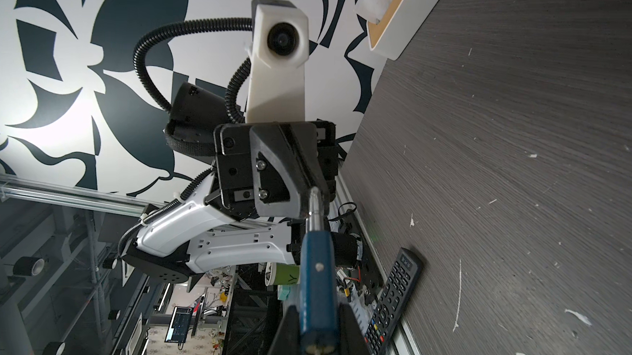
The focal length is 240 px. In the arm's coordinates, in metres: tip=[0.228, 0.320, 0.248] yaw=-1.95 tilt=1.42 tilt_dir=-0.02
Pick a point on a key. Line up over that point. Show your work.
Key: pixel (319, 327)
Spot straight below the gripper: (631, 351)
Offset right in the image ≈ 0.020 m, after correcting for the viewing angle (in raw pixels, the point is left of the landing spot)
Offset up in the image ≈ -0.007 m, after correcting for the viewing angle (in raw pixels, the point is above the landing spot)
Image right, in the arm's axes = (cos(yaw), sin(yaw)) = (cos(-1.95), sin(-1.95)) = (-0.370, -0.929)
Image up, in the arm's axes = (-sin(yaw), cos(yaw)) = (0.929, -0.370)
Move = offset right × image right + offset up × image up = 0.020 × (-0.370, -0.929) + (-0.007) × (0.929, -0.370) = (-0.014, -0.016) m
Target = tip + move = (0.228, 0.320) + (-0.014, -0.016) = (0.214, 0.304) m
Distance to move = √((-0.014)² + (-0.016)²) = 0.021 m
Lined up before the move (within 0.02 m)? 0.021 ≥ 0.02, so no
